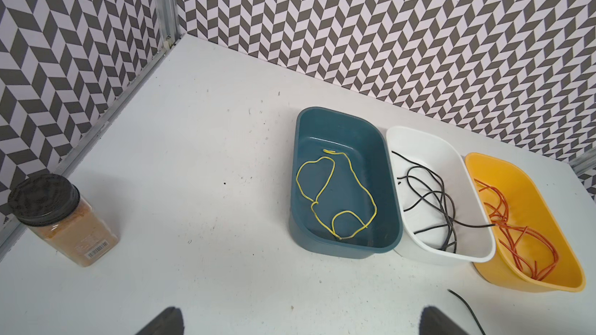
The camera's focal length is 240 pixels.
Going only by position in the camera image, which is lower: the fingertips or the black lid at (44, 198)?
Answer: The fingertips.
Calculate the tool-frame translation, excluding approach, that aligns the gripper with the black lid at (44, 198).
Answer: 8.6 in left, then 0.8 in down.
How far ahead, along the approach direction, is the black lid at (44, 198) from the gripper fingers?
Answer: 4.9 in.
